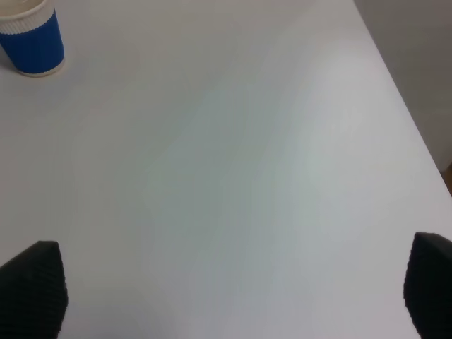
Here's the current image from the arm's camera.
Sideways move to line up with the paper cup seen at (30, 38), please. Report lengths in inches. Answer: Roughly 8.3 in to the left.
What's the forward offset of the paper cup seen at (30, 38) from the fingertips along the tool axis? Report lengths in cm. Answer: Estimated 38.4 cm.
